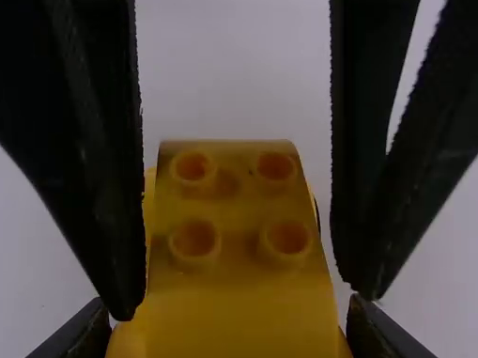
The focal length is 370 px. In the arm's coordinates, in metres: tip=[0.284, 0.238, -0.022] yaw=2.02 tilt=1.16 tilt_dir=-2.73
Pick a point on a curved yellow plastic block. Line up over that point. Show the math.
Curved yellow plastic block: pixel (235, 323)
Spot straight below the gripper: (232, 317)
Offset right in the picture ≈ -0.002 m
Offset up in the picture ≈ -0.013 m
Picture right, in the arm's axes = (cos(yaw), sin(yaw)) = (cos(2.02), sin(2.02)) = (-0.434, 0.901)
Picture up, in the arm's axes = (-sin(yaw), cos(yaw)) = (-0.901, -0.434)
Move = offset right × picture right + offset up × picture up = -0.002 × (-0.434, 0.901) + (-0.013) × (-0.901, -0.434) = (0.013, 0.004) m
Target = tip + move = (0.284, 0.238) + (0.013, 0.004) = (0.297, 0.242) m
Distance to move = √(0.013² + 0.004²) = 0.014 m
Already lined up (within 0.02 m)? 0.014 < 0.02, so yes
